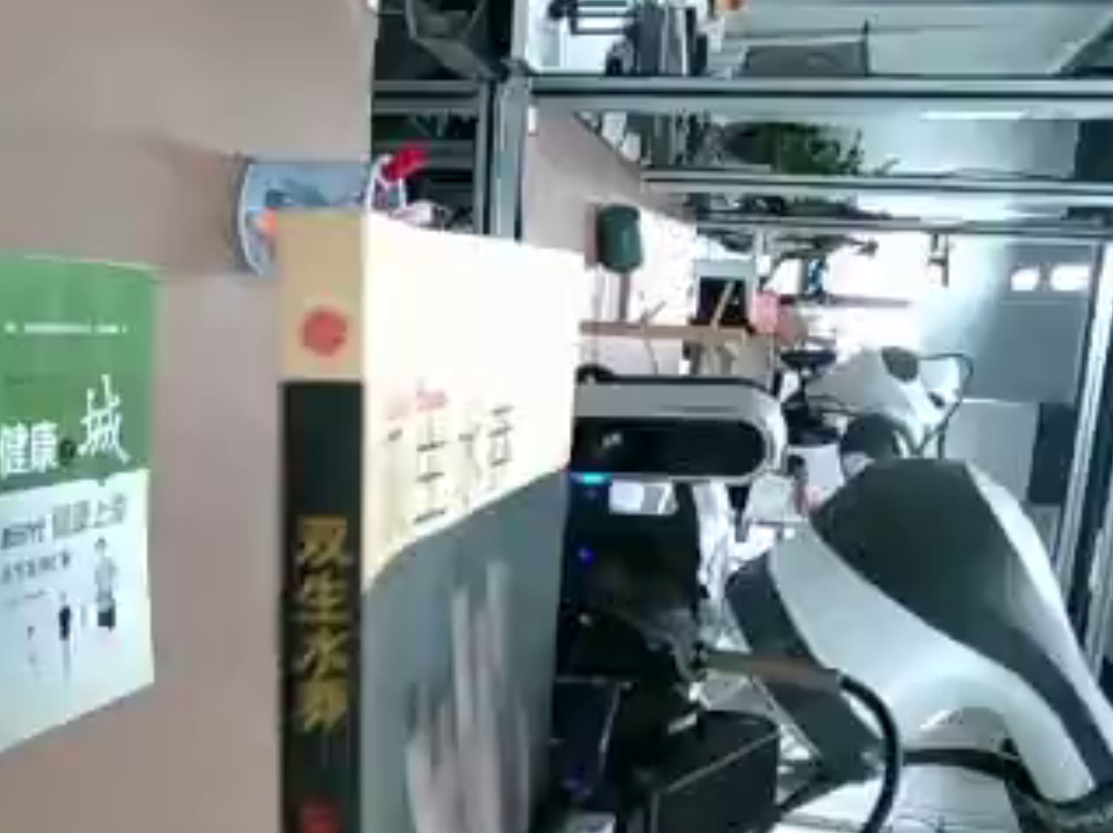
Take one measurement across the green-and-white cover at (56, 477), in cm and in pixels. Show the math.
Actual size ≈ 23.5 cm
Edge pixels: (56, 260), (56, 726)
Size in the image = 726 - 260 = 466 px
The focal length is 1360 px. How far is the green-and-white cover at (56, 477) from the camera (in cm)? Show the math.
Distance = focal length × actual size / size in the image = 1360 × 23.5 / 466 = 68.6 cm
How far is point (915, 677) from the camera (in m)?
0.53
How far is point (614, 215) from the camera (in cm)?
242.5
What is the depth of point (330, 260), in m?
0.16
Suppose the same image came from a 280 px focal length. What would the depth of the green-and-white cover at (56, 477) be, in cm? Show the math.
Distance = focal length × actual size / size in the image = 280 × 23.5 / 466 = 14.1 cm
